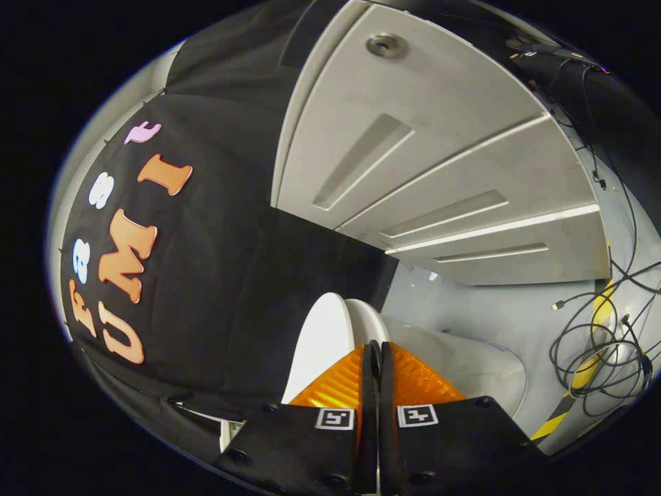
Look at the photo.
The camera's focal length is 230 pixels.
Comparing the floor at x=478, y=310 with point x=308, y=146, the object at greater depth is the floor at x=478, y=310.
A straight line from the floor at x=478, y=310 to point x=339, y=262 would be 0.68 m long.
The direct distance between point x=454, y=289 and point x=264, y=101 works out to 1.26 m.
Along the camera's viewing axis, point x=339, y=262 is 1.06 m out.
